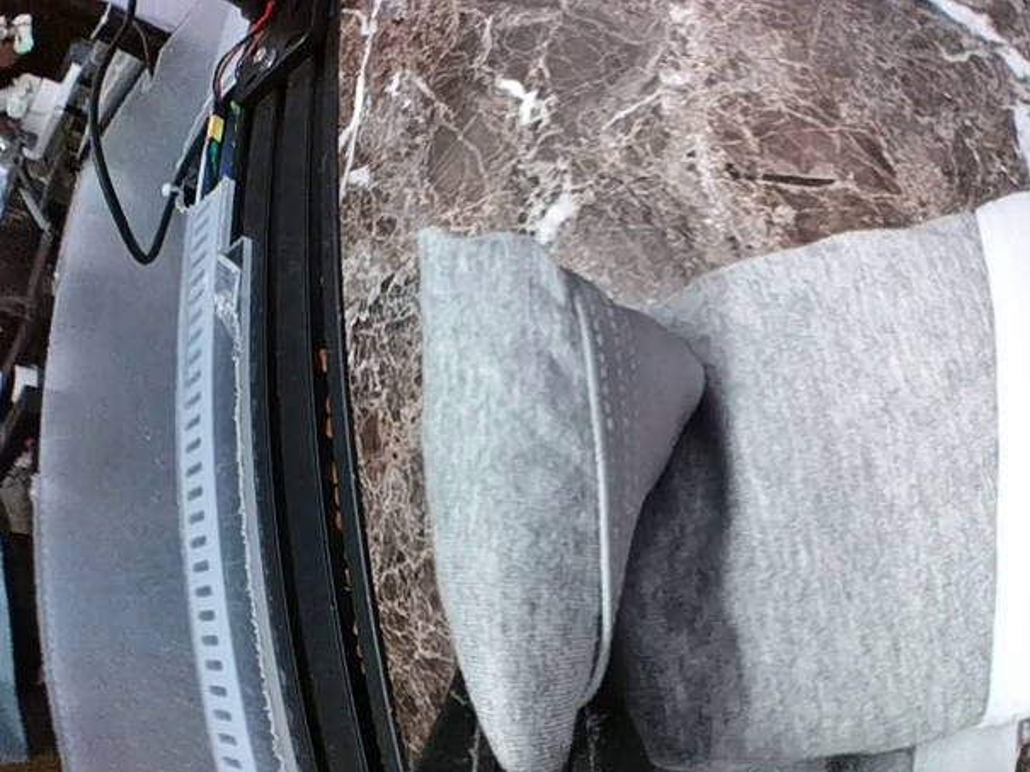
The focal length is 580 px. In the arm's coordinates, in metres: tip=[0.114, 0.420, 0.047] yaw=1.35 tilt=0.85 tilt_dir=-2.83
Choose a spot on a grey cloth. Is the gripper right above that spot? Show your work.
Grey cloth: pixel (807, 602)
Where the gripper would land: (608, 669)
Offset right in the picture ≈ 0.046 m
Offset up in the picture ≈ 0.017 m
Picture right, in the arm's axes = (cos(yaw), sin(yaw)) = (cos(1.35), sin(1.35)) = (0.219, 0.976)
Picture up, in the arm's axes = (-sin(yaw), cos(yaw)) = (-0.976, 0.219)
Move = offset right * picture right + offset up * picture up = 0.046 * (0.219, 0.976) + 0.017 * (-0.976, 0.219) = (-0.007, 0.049) m
Target = tip + move = (0.114, 0.420) + (-0.007, 0.049) = (0.107, 0.469) m
Distance to move = sqrt((-0.007)^2 + 0.049^2) = 0.049 m
Lined up (within 0.02 m)? 0.049 >= 0.02, so no
